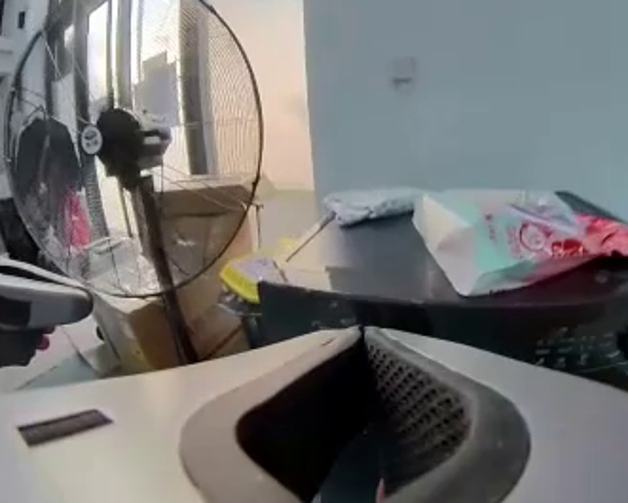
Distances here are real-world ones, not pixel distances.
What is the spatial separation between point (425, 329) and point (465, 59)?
890 millimetres

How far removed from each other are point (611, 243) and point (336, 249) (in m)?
0.390

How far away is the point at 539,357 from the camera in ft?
0.843

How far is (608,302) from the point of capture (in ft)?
0.694

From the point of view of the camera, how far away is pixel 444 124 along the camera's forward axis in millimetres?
822

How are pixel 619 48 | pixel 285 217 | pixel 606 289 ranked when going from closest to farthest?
pixel 606 289 → pixel 619 48 → pixel 285 217

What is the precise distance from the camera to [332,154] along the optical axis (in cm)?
103.2

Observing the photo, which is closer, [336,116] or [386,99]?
[386,99]

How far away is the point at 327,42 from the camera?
87.0 cm

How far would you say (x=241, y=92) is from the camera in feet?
4.837

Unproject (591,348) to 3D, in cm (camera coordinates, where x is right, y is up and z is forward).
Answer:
(30.0, -12.7, 23.3)

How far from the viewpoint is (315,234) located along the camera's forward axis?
52.5 cm

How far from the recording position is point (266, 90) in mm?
1399

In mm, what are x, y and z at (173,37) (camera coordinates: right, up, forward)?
(-992, 1341, 1509)

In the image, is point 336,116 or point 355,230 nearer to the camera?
point 355,230

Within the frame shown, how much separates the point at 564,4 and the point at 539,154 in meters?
0.531

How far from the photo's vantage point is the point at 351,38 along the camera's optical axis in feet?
2.724

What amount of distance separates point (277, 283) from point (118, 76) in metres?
2.492

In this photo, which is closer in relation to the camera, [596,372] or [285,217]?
[596,372]

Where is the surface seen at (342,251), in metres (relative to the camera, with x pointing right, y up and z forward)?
(0.043, -0.001, 0.442)

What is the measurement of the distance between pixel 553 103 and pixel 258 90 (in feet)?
4.608

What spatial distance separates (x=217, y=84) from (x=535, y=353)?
6.195 ft

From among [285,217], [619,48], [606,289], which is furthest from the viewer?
[285,217]
